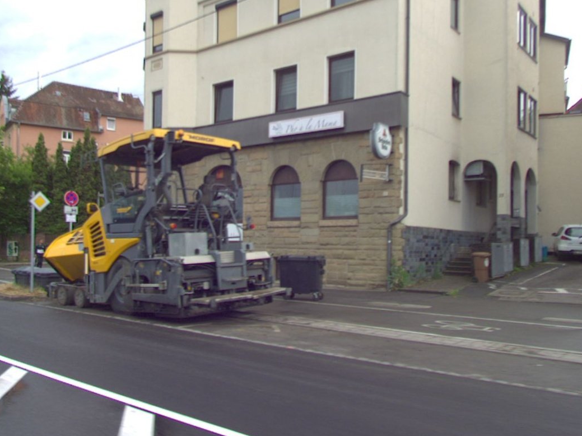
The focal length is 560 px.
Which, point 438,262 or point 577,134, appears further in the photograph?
point 577,134

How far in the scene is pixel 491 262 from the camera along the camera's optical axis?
18.5m

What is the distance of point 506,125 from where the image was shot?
21.3 meters

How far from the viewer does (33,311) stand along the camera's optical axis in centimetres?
1234

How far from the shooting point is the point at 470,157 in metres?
22.1

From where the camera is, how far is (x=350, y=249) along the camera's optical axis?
18.3 metres

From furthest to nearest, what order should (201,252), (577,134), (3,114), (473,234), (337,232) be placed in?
(3,114)
(577,134)
(473,234)
(337,232)
(201,252)

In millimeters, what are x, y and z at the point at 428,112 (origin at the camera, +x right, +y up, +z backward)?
(4680, 3498, -19639)

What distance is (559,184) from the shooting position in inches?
1134

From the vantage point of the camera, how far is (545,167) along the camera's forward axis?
2909cm

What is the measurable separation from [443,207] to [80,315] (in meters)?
13.6

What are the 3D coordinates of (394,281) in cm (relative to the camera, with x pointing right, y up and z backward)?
(315, -189, -1737)

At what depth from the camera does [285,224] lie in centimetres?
1992

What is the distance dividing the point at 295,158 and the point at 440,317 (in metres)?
9.42

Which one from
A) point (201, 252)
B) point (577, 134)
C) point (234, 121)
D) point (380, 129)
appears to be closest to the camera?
point (201, 252)

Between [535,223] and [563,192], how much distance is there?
4941 mm

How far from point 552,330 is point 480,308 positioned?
2.85 m

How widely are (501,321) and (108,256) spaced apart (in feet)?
27.2

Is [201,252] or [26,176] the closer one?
[201,252]

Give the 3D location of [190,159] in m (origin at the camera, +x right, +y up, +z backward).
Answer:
(-2.58, 1.45, -14.17)

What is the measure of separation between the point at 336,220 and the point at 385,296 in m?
3.68

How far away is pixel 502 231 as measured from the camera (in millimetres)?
21257

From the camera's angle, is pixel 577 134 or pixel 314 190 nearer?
pixel 314 190
